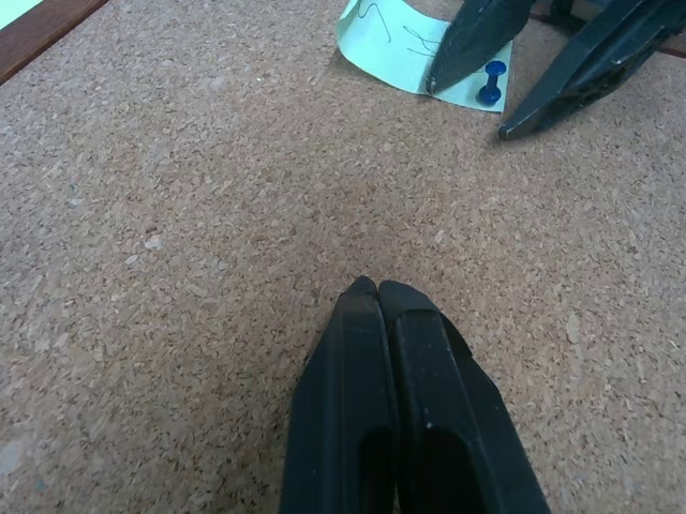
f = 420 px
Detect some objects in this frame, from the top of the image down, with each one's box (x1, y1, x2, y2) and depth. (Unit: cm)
light green paper note: [337, 0, 511, 112]; 16.2 cm
cork board: [0, 0, 686, 514]; 11.9 cm
blue push pin: [477, 60, 507, 106]; 14.5 cm

